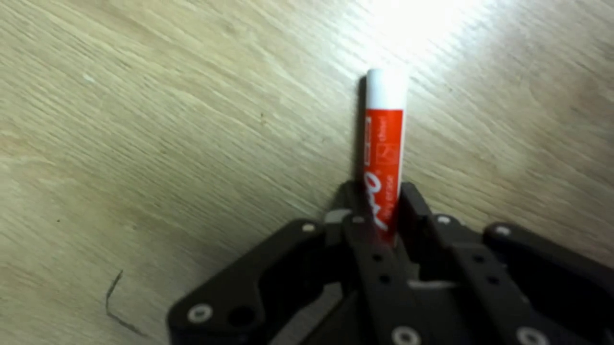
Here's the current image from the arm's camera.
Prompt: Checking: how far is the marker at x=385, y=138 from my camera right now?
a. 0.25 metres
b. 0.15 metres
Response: b

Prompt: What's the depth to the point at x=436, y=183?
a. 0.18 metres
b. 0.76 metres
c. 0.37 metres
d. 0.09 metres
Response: a

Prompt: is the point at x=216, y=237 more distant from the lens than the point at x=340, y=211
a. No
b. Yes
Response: b

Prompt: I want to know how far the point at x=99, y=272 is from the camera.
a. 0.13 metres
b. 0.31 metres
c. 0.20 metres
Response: c

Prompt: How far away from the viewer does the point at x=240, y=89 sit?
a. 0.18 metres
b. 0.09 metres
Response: a

